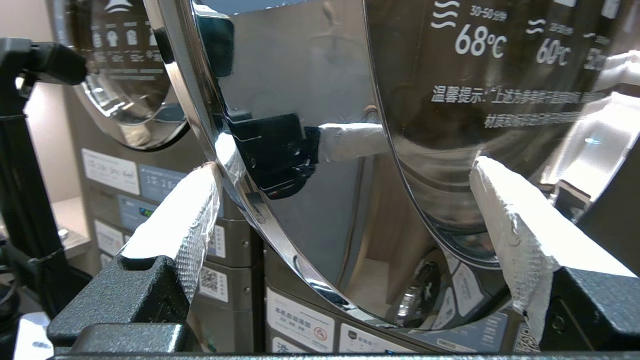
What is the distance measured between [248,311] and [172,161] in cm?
43.0

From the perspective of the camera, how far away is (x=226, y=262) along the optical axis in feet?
2.654

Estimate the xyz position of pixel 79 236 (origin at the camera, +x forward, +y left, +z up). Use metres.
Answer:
(1.156, 0.867, -0.200)

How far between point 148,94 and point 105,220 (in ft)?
1.561

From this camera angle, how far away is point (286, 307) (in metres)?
0.737

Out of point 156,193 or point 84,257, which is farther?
point 84,257

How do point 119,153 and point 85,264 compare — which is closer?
point 119,153

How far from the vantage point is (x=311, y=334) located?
71.9cm

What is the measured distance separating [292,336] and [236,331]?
0.209 m

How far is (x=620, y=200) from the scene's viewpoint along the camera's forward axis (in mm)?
412

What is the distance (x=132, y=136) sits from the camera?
0.822 m

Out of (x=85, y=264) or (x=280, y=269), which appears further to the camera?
(x=85, y=264)

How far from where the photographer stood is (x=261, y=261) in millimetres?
821

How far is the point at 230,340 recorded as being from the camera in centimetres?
89.4

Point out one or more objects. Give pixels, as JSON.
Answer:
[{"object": "chrome-rimmed glass dryer door", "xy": [399, 150]}]

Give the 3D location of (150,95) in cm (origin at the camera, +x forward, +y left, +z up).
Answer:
(77.6, 40.8, 20.4)

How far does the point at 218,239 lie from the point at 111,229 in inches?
18.11

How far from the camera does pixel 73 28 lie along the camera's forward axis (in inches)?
32.72
